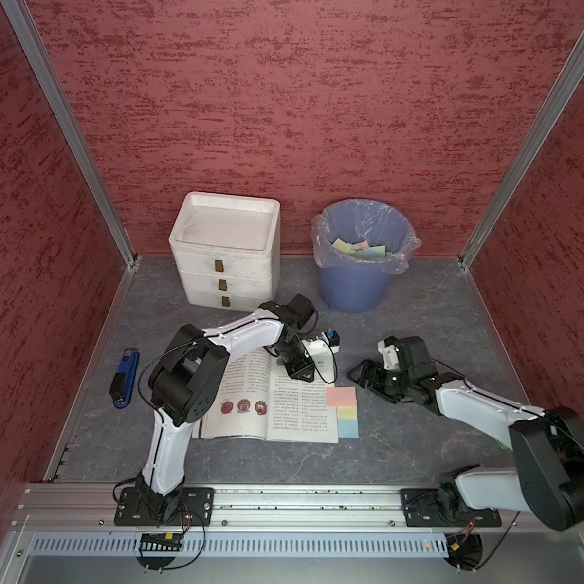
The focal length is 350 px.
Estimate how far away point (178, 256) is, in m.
0.944
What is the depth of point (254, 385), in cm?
88.4
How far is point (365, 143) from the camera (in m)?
0.941
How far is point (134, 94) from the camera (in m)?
0.852
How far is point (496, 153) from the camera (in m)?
0.973
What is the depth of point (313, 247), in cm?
94.0
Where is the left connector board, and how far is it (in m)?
(148, 542), 0.736 m
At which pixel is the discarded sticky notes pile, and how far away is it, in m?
(361, 248), 1.061 m
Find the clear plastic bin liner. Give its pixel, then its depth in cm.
(354, 233), 106.3 cm
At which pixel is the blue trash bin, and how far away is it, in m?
(354, 285), 0.983 m
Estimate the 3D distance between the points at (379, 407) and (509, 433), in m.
0.448
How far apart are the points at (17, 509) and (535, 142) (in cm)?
150.0
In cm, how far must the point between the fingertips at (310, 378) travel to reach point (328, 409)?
8.7
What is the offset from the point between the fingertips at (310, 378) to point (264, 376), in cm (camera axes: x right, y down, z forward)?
-11.9, -0.5, 0.1
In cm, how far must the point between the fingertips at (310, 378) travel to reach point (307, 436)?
13.8
